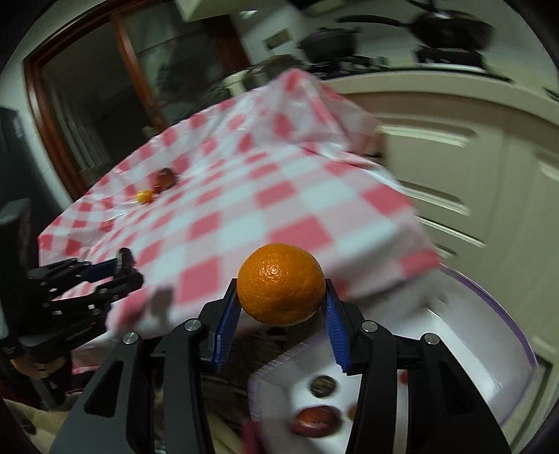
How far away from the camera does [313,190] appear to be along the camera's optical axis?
0.28 meters

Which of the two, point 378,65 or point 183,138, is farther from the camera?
point 183,138

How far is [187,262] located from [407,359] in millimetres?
253

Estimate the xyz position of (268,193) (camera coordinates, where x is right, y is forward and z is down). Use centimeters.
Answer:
(-1.8, 31.4, -5.6)

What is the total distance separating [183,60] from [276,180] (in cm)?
187.1

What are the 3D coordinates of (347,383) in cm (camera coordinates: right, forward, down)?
(10.7, 26.7, 24.2)

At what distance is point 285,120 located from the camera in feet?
1.39

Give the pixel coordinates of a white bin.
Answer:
(472, 349)

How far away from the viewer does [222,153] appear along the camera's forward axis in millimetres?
606

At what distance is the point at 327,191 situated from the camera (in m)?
0.26

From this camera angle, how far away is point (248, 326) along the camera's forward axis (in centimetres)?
20.0

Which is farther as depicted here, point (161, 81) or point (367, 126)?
point (161, 81)

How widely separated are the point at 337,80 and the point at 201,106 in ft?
5.36

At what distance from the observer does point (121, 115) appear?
7.983 feet

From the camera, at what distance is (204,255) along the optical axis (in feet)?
0.82

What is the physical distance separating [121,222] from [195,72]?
59.82 inches

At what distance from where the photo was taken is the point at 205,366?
2.44 inches

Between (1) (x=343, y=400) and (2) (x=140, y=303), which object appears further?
(1) (x=343, y=400)
